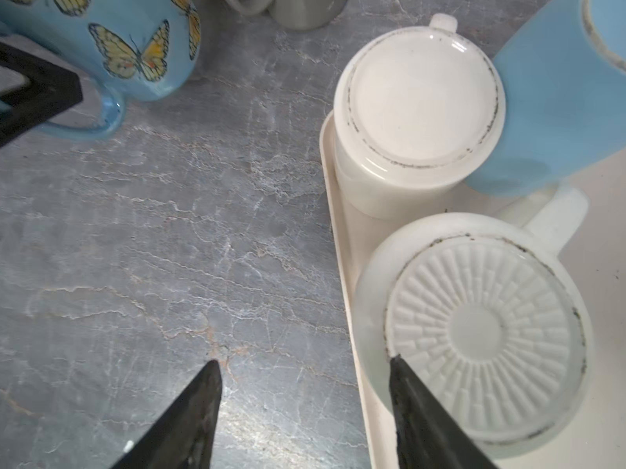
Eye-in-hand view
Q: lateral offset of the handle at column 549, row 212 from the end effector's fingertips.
Right by 11 cm
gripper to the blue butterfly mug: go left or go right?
Left
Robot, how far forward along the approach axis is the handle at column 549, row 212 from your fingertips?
5 cm
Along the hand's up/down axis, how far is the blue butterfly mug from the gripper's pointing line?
Up by 11 cm
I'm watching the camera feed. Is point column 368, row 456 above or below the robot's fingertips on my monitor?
Below
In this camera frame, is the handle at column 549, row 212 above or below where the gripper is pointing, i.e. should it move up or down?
Up
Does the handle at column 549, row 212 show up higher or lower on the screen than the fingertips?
Higher
